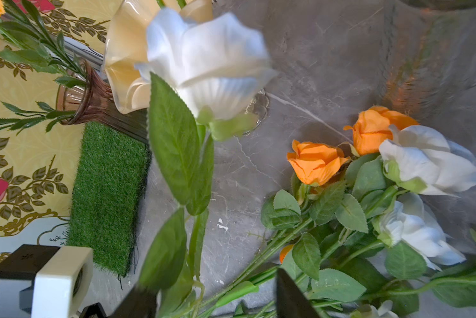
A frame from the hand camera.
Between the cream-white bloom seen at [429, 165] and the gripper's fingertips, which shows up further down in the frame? the gripper's fingertips
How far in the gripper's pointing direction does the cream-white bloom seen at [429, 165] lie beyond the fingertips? 10.4 cm
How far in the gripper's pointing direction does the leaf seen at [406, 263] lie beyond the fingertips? 9.4 cm
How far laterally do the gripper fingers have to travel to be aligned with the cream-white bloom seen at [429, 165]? right 18.9 cm
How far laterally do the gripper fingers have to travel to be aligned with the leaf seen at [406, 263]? right 20.2 cm
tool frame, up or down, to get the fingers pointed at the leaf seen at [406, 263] down
